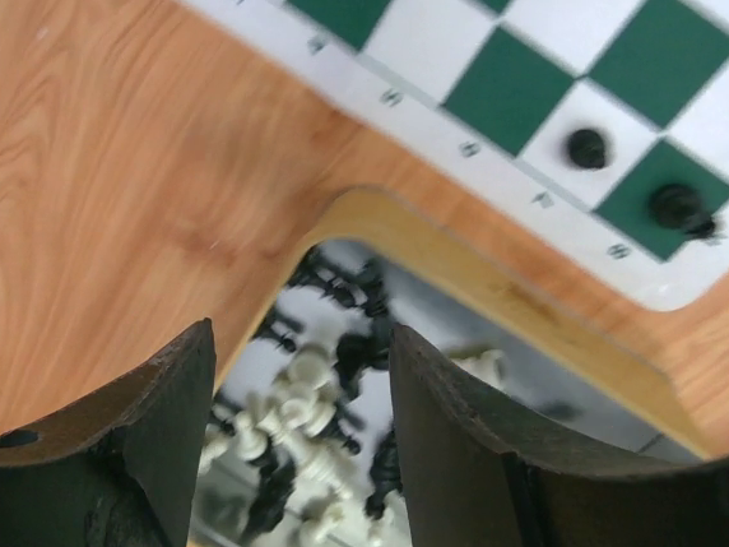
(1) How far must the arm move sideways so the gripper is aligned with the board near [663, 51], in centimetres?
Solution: right 12.7
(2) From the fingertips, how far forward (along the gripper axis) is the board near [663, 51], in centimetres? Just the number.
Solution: 10.1
